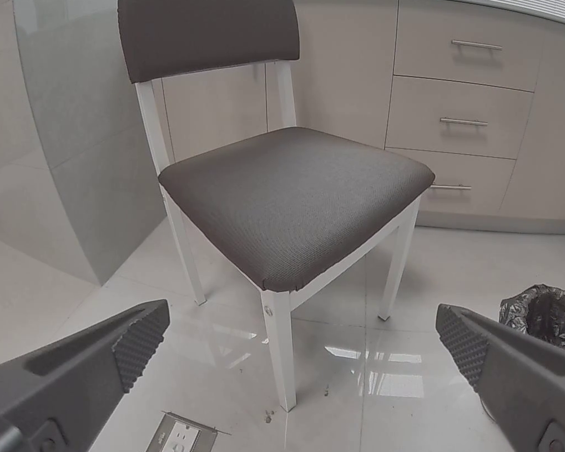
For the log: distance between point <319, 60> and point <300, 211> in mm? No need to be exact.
Roughly 564 mm

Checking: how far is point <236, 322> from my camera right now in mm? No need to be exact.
Roughly 758 mm

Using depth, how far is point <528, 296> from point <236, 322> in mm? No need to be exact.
Roughly 674 mm

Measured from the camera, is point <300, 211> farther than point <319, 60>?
No

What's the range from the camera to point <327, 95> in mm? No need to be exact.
Roughly 775 mm

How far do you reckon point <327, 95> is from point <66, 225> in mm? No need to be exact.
Roughly 823 mm

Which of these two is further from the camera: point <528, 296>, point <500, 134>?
Point <500, 134>

